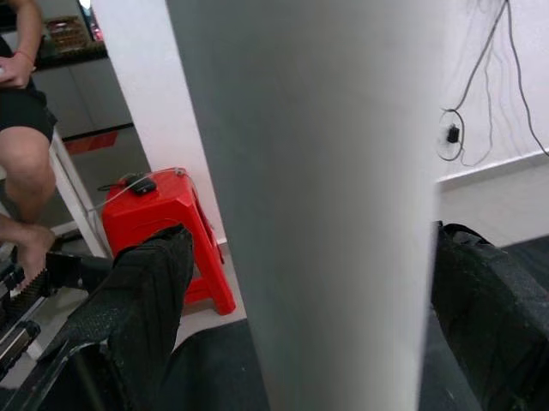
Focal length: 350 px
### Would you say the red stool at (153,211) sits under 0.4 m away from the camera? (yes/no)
No

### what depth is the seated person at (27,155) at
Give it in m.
About 0.886 m

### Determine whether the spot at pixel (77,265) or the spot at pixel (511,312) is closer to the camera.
The spot at pixel (511,312)

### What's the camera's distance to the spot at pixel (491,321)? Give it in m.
About 0.070 m

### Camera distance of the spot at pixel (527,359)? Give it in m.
About 0.064 m

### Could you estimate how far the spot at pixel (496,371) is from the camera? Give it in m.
About 0.069 m

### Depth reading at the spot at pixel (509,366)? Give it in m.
About 0.066 m

